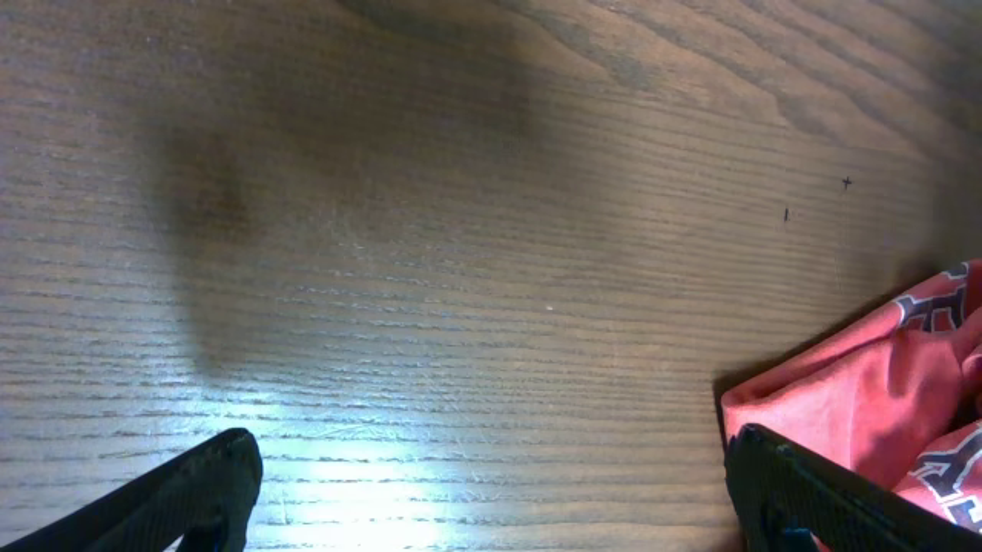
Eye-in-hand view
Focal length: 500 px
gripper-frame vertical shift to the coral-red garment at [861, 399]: Down 0.071 m.
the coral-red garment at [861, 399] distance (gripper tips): 0.202 m.
